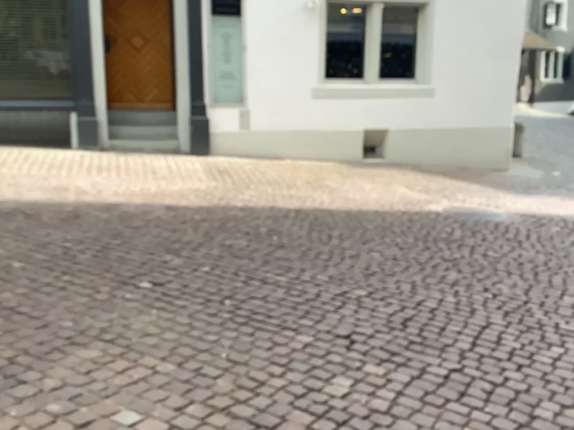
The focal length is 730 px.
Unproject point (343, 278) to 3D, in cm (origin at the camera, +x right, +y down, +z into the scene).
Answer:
(39, 43, 494)

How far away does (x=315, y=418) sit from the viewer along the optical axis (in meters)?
2.91

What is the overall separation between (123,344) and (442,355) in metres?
1.58

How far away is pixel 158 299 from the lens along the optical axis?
13.8 ft

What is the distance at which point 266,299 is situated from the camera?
4.36m

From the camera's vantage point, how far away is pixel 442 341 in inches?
155

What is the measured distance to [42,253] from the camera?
16.5 feet

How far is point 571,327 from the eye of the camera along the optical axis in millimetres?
4390

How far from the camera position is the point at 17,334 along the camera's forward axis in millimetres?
3504

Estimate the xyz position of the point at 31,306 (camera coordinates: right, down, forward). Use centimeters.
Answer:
(-134, 48, 393)

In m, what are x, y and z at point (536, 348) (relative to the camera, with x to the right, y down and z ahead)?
(1.37, 0.73, 3.98)

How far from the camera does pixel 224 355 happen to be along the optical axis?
3.46m

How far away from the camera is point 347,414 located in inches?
117
